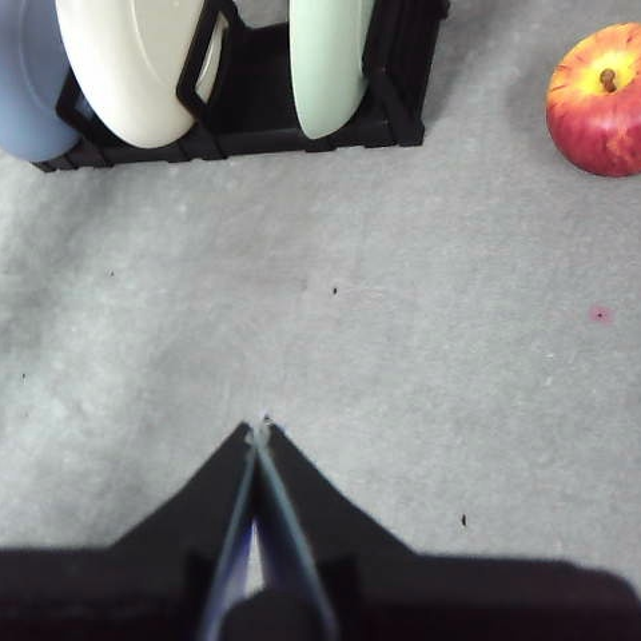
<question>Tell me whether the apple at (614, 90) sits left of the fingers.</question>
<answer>no</answer>
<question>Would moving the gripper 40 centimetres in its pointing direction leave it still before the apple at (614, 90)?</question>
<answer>no</answer>
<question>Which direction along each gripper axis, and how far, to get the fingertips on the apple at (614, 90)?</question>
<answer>right: 17.7 centimetres, up: 6.9 centimetres and forward: 22.3 centimetres</answer>
